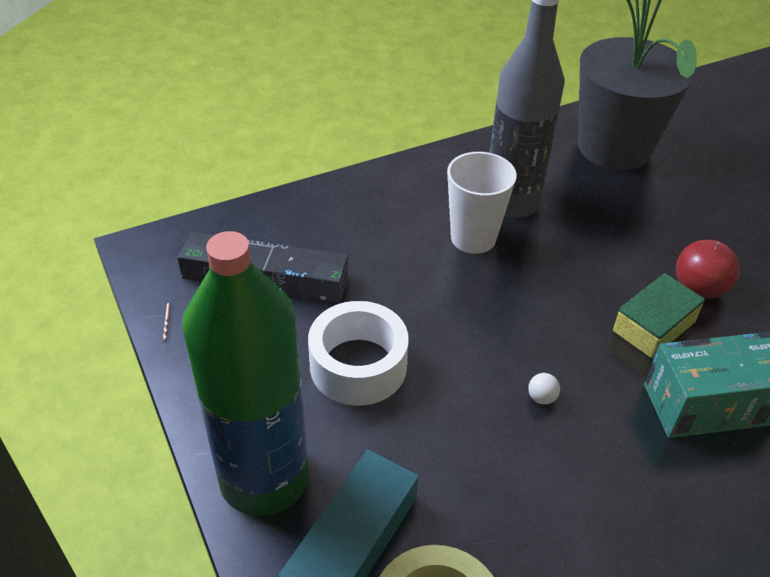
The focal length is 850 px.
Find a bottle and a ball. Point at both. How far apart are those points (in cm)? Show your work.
Bottle: pixel (248, 380), depth ≈ 65.5 cm
Ball: pixel (544, 388), depth ≈ 87.8 cm
Difference in the image plane ≈ 27.1 cm
Depth difference = 87.8 - 65.5 = 22.3 cm
Straight-line distance = √(difference in the image plane² + depth difference²) = √(27.1² + 22.3²) = 35.1 cm
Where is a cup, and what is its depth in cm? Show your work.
Location: (475, 208)
Opposite edges: (458, 247), (488, 152)
Size in pixels = √((488 - 458)² + (247 - 152)²) = 100 px
Real size ≈ 12.2 cm
Depth = focal length · real size / size in pixels = 850 · 12.2 / 100 = 103.7 cm
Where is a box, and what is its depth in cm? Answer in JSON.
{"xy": [279, 266], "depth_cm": 98.3}
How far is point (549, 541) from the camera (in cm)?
79.2
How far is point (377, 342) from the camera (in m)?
0.952
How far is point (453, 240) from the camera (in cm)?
106.6
